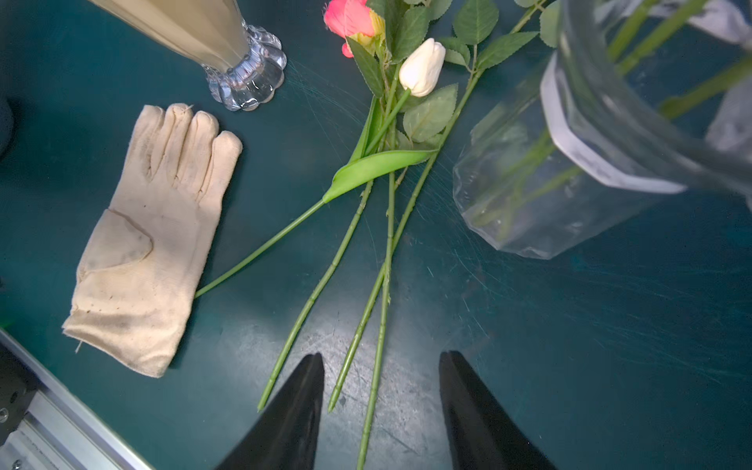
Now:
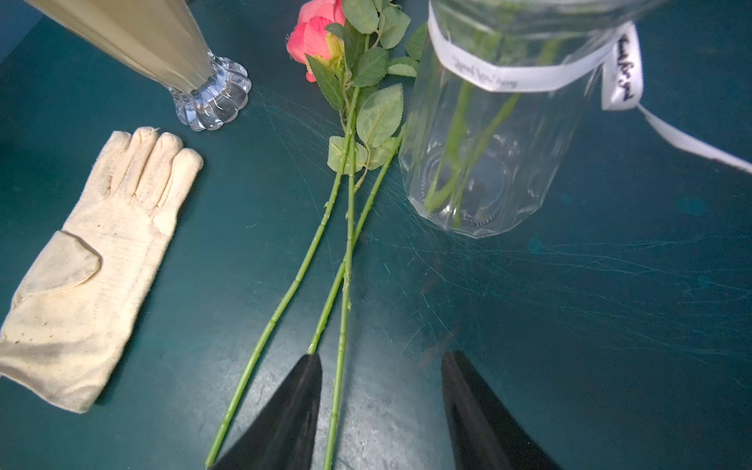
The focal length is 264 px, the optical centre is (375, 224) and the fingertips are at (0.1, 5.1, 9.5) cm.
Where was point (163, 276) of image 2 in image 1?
[214, 260]
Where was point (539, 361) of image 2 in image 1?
[567, 368]
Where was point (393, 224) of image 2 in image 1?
[438, 228]
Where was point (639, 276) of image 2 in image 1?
[673, 300]
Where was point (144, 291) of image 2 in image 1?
[198, 274]
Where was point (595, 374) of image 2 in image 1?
[615, 383]
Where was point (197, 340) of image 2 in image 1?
[252, 322]
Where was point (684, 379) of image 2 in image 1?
[697, 395]
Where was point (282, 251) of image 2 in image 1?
[328, 247]
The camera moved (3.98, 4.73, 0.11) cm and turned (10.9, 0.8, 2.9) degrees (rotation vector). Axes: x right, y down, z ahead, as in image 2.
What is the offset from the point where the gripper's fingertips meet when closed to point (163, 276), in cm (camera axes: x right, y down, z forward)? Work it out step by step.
Match in image 1: (214, 260)
Lens distortion: small
With the camera's turn undone = (214, 260) rotated by (-10.9, -0.8, -2.9) degrees = (204, 323)
Shift in y = 323 - 276 = 47 px
Pixels from centre = 323 - 224 = 99 px
Depth = (focal length · move down - pixels from centre · move ahead) / shift = (264 · 4.73 - 99 · 0.11) / 47 = (1248.72 - 10.89) / 47 = 1237.83 / 47 = 26.3 cm
Right of the camera ≈ -21.2 cm
Down from the camera ≈ 5.0 cm
From the fingertips = (right, down, depth) - fingertips = (-21.2, 5.0, 26.3) - (0.1, 5.1, 9.5) = (-21.3, -0.1, 16.8) cm
Between the fingers? no
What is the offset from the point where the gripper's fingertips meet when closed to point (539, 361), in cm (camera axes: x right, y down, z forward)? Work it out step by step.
Match in image 1: (567, 368)
Lens distortion: small
With the camera's turn undone = (567, 368) rotated by (-10.9, -0.8, -2.9) degrees = (595, 428)
Shift in y = 428 - 361 = 67 px
Pixels from centre = 428 - 224 = 204 px
Depth = (focal length · move down - pixels from centre · move ahead) / shift = (264 · 4.73 - 204 · 0.11) / 67 = (1248.72 - 22.44) / 67 = 1226.28 / 67 = 18.3 cm
Right of the camera ≈ 11.4 cm
Down from the camera ≈ 9.0 cm
From the fingertips = (right, down, depth) - fingertips = (11.4, 9.0, 18.3) - (0.1, 5.1, 9.5) = (11.3, 3.9, 8.8) cm
Between the fingers? no
